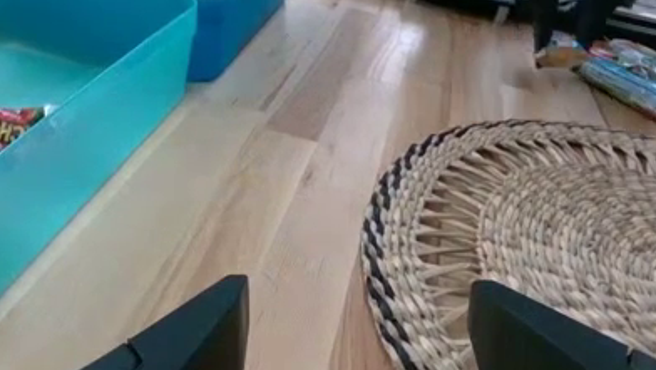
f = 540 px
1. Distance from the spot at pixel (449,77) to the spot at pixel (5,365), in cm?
Roughly 41.2 cm
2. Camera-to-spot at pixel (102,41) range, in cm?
Roughly 39.3 cm
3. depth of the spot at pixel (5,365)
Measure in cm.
Roughly 20.3 cm
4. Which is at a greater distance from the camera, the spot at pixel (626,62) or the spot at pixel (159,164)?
The spot at pixel (626,62)
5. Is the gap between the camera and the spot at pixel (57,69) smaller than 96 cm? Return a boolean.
True
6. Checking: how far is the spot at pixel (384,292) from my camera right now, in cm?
Roughly 26.0 cm
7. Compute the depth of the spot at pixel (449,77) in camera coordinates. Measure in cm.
Roughly 49.8 cm
